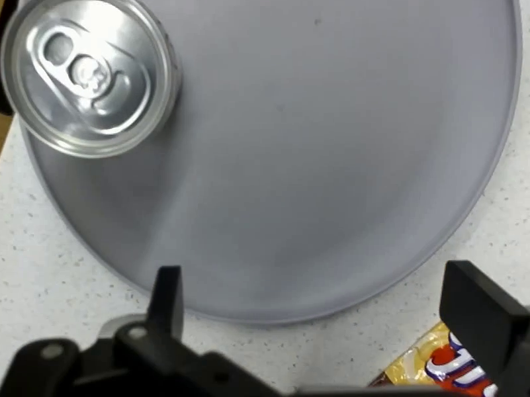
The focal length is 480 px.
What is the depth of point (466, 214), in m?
0.282
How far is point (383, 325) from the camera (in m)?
0.320
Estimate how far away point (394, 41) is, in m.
0.263
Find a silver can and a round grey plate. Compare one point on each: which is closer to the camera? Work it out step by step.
Silver can: at (91, 79), depth: about 15.6 cm
Round grey plate: at (284, 213), depth: about 28.7 cm
Comparison: 15.6 < 28.7
Closer: silver can
